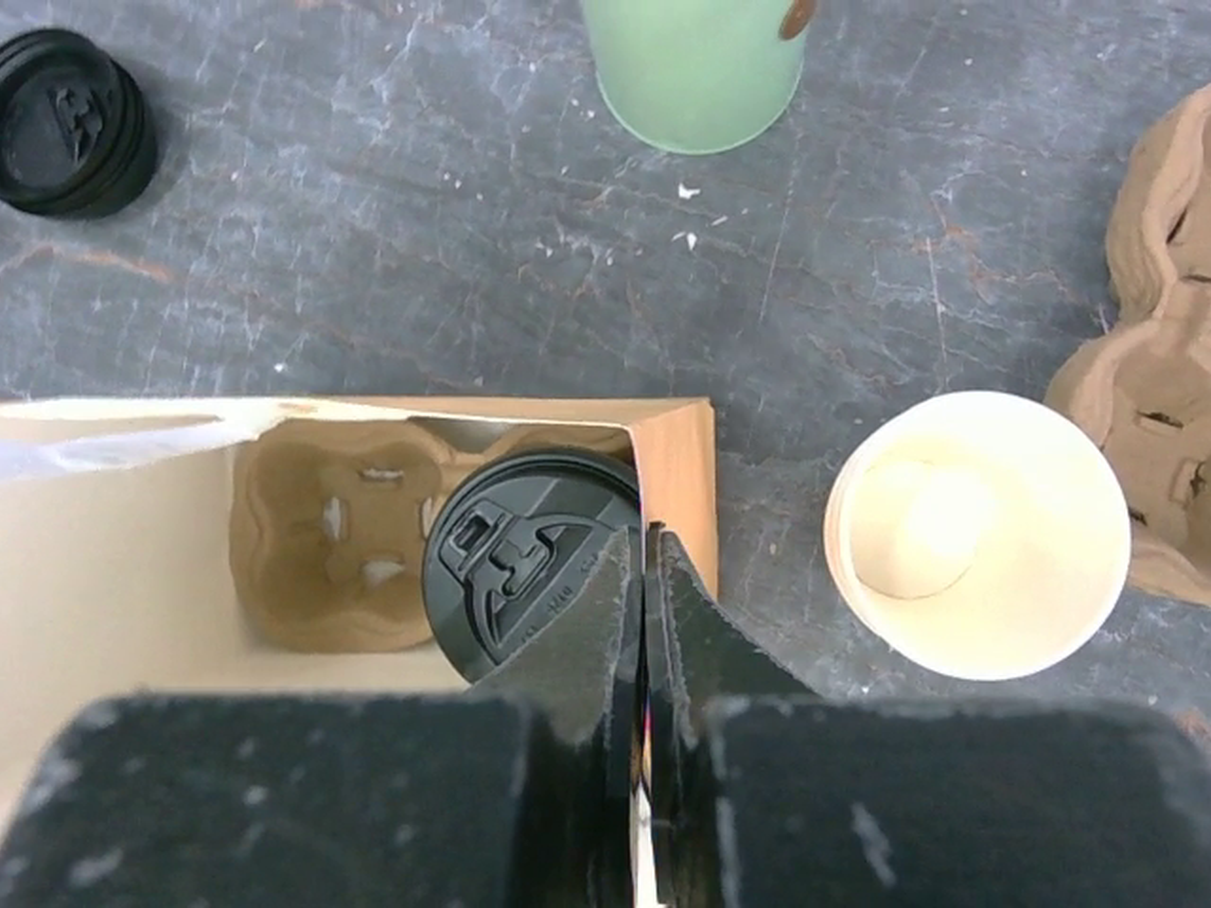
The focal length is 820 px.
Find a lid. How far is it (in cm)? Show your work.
Position in the image: (53, 133)
Edges: (16, 206), (101, 52)
Apparent size = √((101 − 16)² + (206 − 52)²) = 176 px
Physical size ≈ 8.8 cm
Depth = focal length × physical size / apparent size = 820 × 8.8 / 176 = 41.0 cm
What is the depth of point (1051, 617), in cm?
26.7
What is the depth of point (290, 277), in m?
0.427
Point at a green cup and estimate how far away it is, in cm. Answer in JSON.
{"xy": [701, 57], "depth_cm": 32.6}
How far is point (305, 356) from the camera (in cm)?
42.3
